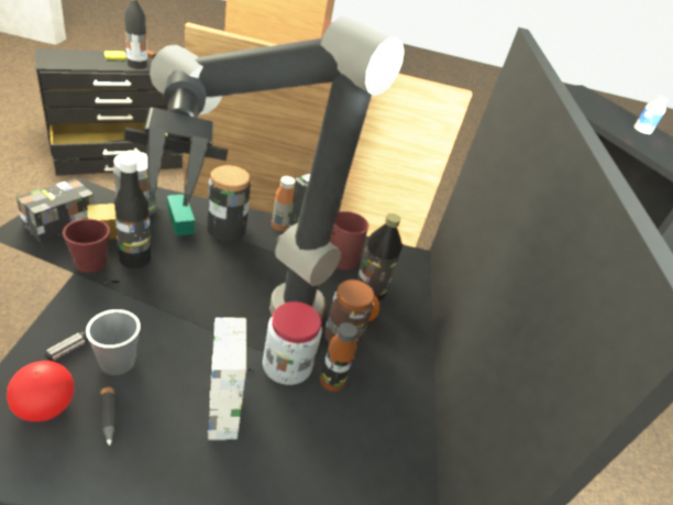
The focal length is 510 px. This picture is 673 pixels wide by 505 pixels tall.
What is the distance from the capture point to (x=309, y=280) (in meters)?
0.884

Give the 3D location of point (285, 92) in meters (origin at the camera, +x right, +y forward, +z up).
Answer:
(-0.136, 1.355, 0.424)

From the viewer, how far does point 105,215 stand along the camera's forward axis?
104.5 cm

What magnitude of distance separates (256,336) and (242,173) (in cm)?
35.6

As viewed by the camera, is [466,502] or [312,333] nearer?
[466,502]

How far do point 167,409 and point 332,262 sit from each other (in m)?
0.362

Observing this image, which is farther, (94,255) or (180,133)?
(94,255)

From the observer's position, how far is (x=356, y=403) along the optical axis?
2.879ft

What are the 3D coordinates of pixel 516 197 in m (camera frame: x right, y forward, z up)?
(0.261, 0.740, 0.080)

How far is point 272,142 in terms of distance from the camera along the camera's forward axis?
1449 mm

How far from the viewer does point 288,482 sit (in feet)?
2.461

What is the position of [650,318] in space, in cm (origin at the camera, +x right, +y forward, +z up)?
(23.8, 38.8, -5.0)

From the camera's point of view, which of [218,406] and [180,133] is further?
[218,406]

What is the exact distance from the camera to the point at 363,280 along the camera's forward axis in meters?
1.058

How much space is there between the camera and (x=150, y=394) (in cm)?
81.5

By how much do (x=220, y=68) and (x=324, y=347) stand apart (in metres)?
0.516

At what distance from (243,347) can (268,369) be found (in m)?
0.177

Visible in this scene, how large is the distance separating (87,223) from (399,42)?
0.680 m

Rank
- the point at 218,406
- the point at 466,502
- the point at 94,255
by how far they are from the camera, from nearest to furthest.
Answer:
the point at 466,502
the point at 218,406
the point at 94,255

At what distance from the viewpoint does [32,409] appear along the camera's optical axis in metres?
0.705

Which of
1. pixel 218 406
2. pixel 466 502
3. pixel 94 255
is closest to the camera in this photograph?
pixel 466 502

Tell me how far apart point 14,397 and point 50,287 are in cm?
128.6

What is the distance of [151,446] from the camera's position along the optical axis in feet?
2.467
